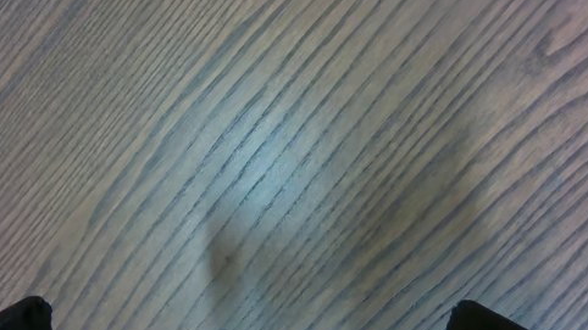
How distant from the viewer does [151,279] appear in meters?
0.20

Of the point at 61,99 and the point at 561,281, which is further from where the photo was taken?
the point at 61,99

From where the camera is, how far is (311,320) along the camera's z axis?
192 mm

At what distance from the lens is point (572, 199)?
187mm

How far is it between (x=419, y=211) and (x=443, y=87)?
60mm

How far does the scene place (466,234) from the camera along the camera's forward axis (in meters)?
0.19

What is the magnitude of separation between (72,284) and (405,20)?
219 mm

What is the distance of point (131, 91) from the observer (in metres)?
0.20

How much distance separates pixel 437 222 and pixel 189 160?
0.12 meters

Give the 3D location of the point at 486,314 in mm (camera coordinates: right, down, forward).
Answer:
(41, 32, 86)

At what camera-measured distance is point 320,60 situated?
0.651 feet

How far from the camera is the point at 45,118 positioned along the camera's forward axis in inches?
8.22

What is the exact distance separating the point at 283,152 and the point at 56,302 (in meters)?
0.15

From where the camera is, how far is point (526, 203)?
188 millimetres

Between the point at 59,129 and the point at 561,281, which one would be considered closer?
the point at 561,281

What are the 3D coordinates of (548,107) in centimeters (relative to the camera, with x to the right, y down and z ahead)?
(11.5, -2.6, 19.0)

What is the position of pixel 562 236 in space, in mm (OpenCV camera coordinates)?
(120, 32, 186)

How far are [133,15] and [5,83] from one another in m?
0.09

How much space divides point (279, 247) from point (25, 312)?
12.8 centimetres

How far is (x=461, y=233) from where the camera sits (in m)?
0.19
